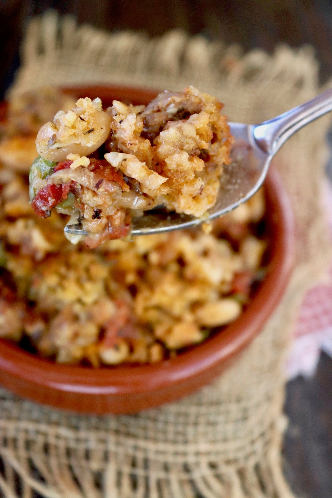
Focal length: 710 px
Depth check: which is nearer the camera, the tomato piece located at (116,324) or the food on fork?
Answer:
The food on fork.
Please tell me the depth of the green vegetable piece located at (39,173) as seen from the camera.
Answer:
About 8.1 inches.
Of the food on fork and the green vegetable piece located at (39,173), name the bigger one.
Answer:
The food on fork.
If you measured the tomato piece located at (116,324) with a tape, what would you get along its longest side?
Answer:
About 0.7 inches.
